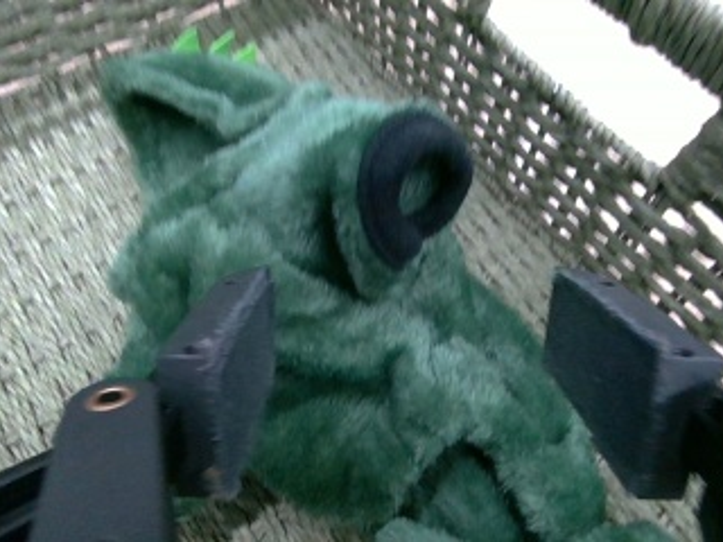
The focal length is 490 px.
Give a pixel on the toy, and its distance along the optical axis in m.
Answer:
[276, 215], 0.130 m

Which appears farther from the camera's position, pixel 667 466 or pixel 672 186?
pixel 672 186

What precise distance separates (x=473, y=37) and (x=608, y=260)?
3.97 inches

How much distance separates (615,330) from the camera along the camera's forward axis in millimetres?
79

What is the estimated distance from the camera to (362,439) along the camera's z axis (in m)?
0.13

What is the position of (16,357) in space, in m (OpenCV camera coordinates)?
(-0.135, 0.034, 0.192)

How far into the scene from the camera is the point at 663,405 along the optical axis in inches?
2.72

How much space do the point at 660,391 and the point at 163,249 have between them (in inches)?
4.89

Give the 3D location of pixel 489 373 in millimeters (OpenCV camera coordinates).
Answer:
(36, 29, 138)

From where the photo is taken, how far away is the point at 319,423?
13.6 cm

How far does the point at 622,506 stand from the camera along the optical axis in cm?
16.4

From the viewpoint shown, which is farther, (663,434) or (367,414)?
(367,414)

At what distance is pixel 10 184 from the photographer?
226mm

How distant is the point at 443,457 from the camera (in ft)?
0.44

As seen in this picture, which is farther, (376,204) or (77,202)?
(77,202)

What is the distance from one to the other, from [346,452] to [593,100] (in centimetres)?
22.3

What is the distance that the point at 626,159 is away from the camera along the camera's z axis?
0.509 feet

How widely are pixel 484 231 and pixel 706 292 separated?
8.6 centimetres
